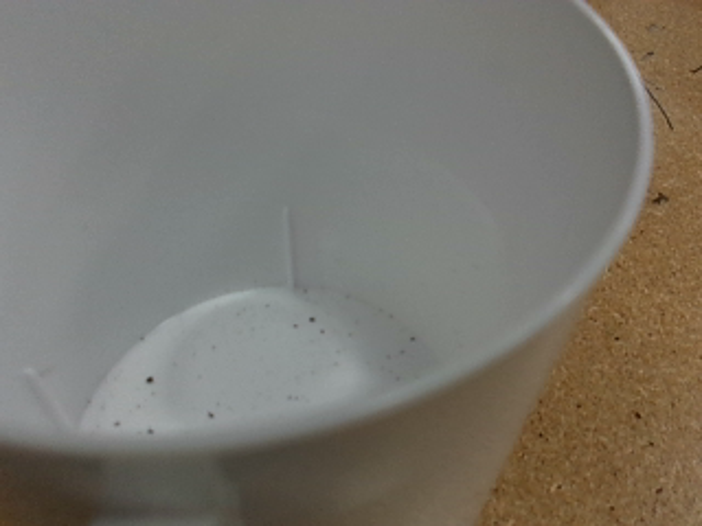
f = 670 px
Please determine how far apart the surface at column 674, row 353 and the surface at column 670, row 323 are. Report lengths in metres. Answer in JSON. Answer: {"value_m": 0.014}
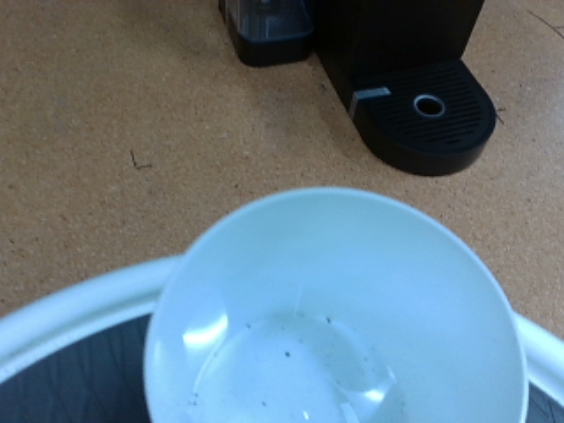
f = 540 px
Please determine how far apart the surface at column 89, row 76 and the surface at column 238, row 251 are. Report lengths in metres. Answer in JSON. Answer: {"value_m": 0.438}
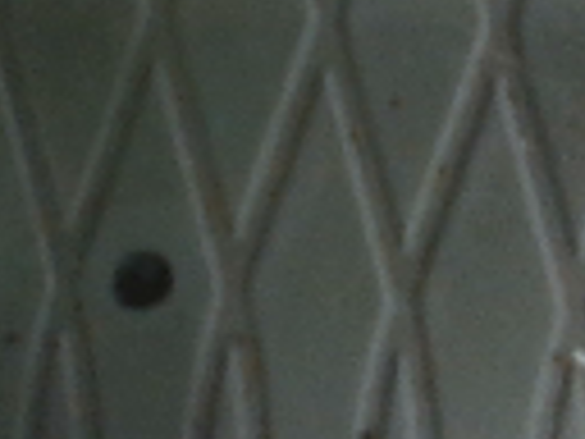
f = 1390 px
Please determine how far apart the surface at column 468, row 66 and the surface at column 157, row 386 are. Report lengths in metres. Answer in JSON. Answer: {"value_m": 0.026}
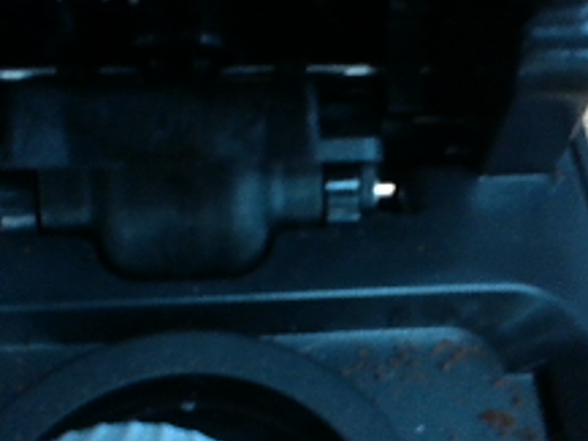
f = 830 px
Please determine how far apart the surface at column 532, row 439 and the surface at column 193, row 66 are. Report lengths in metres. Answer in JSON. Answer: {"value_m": 0.067}
